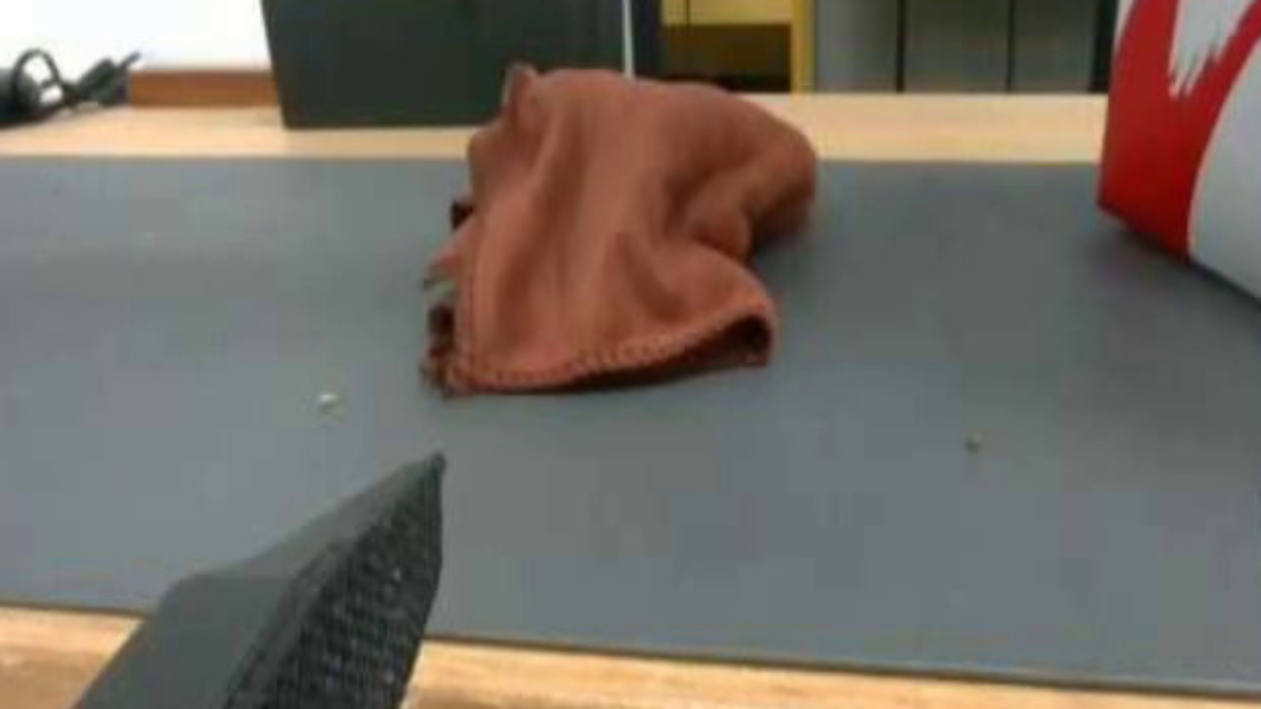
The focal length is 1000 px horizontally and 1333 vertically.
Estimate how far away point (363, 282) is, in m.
0.364
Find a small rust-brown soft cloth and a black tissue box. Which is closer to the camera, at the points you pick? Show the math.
Small rust-brown soft cloth: at (620, 206), depth ≈ 29.5 cm
Black tissue box: at (375, 49), depth ≈ 66.5 cm
Compare the depths: 29.5 < 66.5
Closer to the camera: small rust-brown soft cloth
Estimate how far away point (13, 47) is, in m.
0.862
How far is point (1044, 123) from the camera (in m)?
0.649
